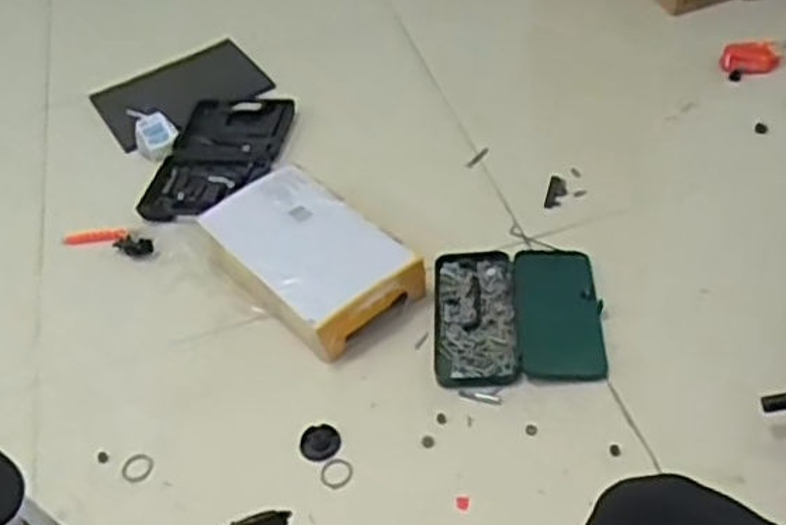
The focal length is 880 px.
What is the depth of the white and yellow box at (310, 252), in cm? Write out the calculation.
Opposite edges: (237, 190), (377, 316)
Actual size ≈ 29.9 cm
Apparent size = sqrt((377 - 237)^2 + (316 - 190)^2) = 188 px
Depth = focal length * actual size / apparent size = 880 * 29.9 / 188 = 140.0 cm
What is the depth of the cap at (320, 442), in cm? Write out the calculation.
Opposite edges: (299, 442), (341, 442)
Actual size ≈ 5.8 cm
Apparent size = 341 - 299 = 42 px
Depth = focal length * actual size / apparent size = 880 * 5.8 / 42 = 121.5 cm
